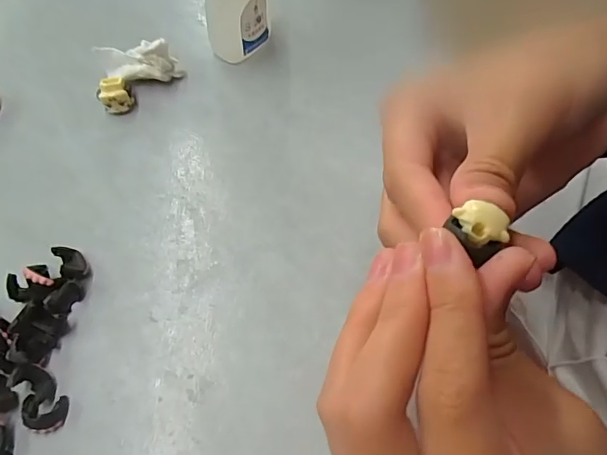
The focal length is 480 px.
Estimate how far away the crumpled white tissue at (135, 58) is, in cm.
24.0
